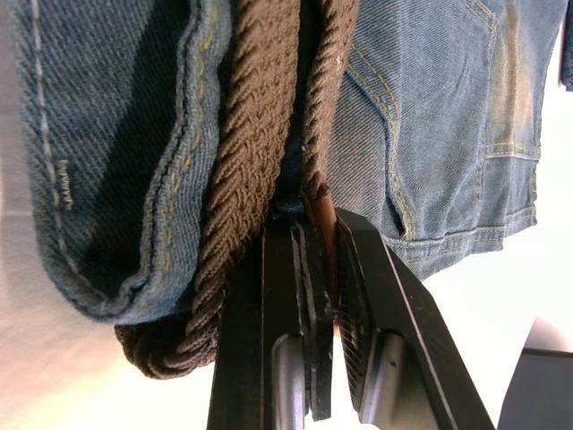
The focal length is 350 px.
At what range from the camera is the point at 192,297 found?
0.07 m

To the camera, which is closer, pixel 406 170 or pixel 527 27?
pixel 406 170

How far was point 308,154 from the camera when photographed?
0.278ft

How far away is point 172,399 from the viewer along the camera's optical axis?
10.1 cm

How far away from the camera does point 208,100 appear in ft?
0.22

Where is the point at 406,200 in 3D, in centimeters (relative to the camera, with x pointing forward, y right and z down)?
(17.1, 5.8, -0.5)

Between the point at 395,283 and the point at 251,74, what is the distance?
48 millimetres

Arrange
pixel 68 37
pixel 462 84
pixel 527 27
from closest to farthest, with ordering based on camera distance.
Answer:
1. pixel 68 37
2. pixel 462 84
3. pixel 527 27

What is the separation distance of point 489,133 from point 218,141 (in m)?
0.26

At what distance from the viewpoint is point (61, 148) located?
2.59 inches

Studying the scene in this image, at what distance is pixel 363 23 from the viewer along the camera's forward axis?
0.13 m

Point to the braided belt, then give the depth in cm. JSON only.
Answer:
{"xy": [260, 107], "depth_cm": 7.2}

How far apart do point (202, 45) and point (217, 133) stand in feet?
0.05

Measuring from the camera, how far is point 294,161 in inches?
3.46

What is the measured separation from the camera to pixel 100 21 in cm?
6.6

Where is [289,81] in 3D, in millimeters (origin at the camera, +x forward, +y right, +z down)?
(80, 1, -29)

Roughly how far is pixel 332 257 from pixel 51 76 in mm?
64
